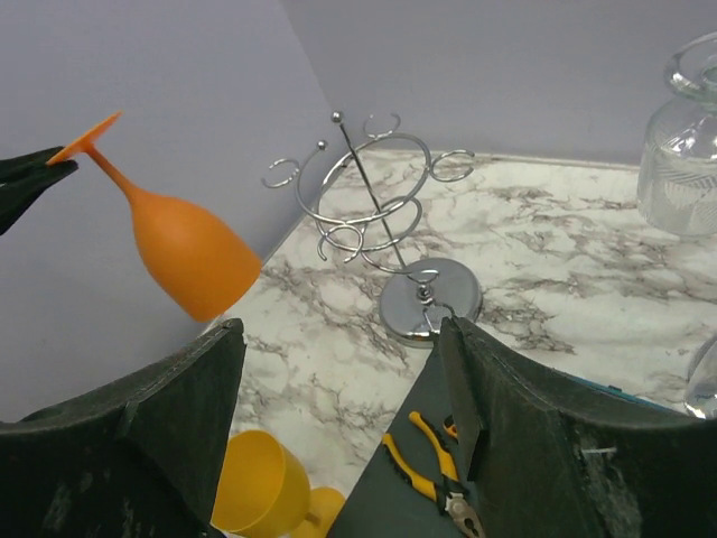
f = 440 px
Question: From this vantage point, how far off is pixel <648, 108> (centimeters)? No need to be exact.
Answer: About 60 cm

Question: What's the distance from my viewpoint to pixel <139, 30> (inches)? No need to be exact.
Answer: About 25 in

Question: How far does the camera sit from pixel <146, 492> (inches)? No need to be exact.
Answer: About 3 in

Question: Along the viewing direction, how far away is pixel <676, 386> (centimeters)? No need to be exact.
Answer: About 45 cm

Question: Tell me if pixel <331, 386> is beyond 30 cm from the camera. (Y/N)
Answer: Y

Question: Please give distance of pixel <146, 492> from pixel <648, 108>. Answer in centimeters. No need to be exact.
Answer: About 73 cm

